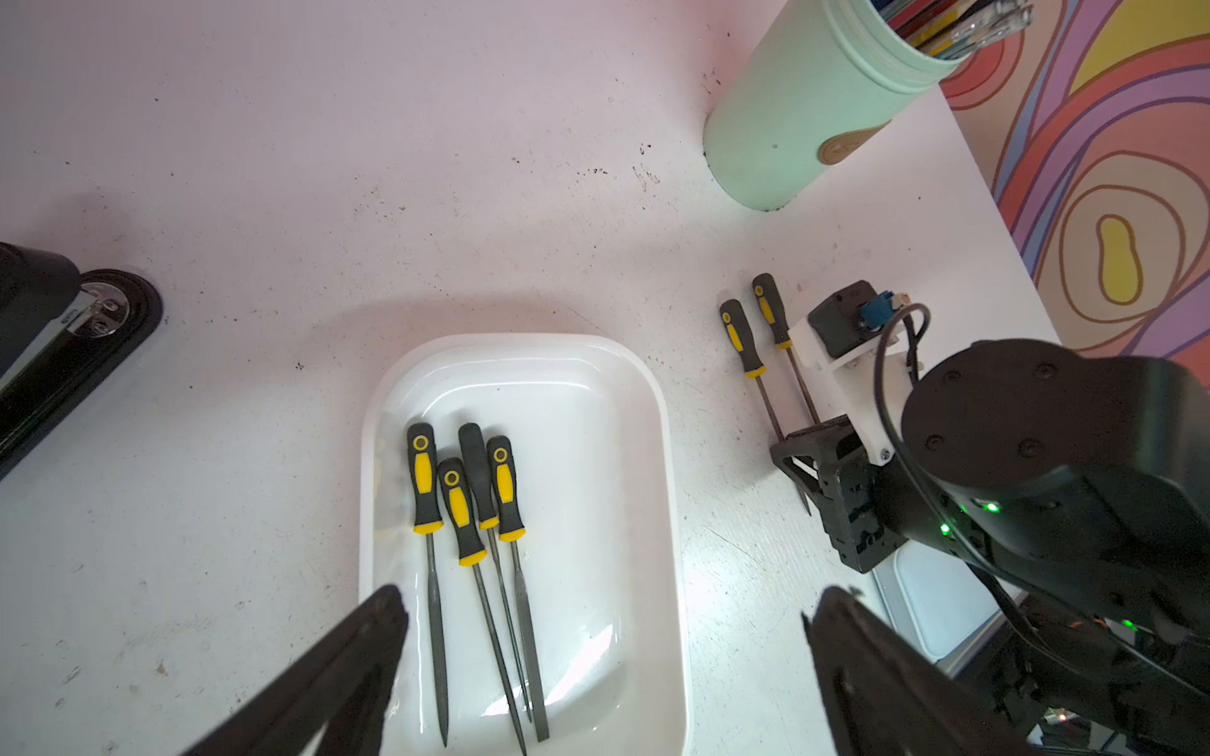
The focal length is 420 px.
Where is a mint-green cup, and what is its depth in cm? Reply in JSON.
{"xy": [834, 72], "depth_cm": 26.1}
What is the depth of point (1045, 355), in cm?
15.3
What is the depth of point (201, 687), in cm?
22.2
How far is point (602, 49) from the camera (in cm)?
36.7
